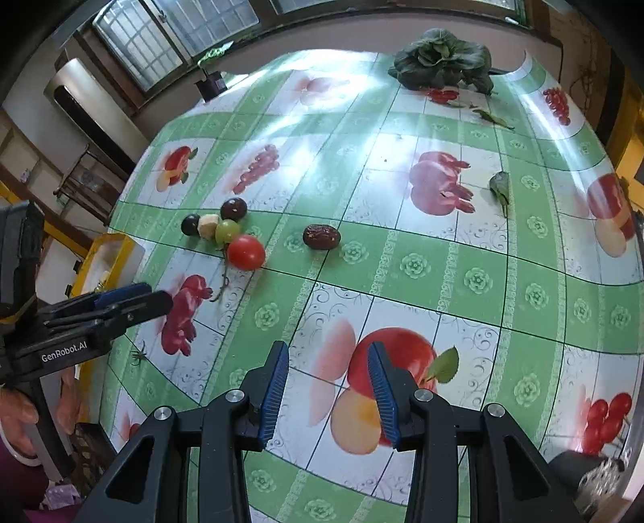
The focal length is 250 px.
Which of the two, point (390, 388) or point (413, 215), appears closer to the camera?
point (390, 388)

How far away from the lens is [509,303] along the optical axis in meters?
0.142

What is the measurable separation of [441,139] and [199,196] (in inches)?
12.63

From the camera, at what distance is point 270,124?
12.72 inches

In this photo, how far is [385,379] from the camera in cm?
8.8

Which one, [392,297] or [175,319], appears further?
[175,319]

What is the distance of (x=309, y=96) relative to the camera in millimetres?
324

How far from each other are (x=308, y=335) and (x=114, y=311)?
5.48 inches

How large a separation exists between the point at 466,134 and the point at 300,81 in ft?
1.001

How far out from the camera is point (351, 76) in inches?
12.72

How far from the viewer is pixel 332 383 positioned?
0.529 ft

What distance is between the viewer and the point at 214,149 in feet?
1.084

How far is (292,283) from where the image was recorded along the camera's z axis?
201mm

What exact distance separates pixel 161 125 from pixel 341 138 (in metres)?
1.883

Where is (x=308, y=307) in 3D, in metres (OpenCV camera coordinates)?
(-0.012, 0.017, 0.189)

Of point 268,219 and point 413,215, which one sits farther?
point 268,219

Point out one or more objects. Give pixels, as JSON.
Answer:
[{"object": "leafy green vegetable", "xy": [442, 60]}]

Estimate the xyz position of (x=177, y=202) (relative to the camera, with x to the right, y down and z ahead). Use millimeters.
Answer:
(-227, -128, 323)
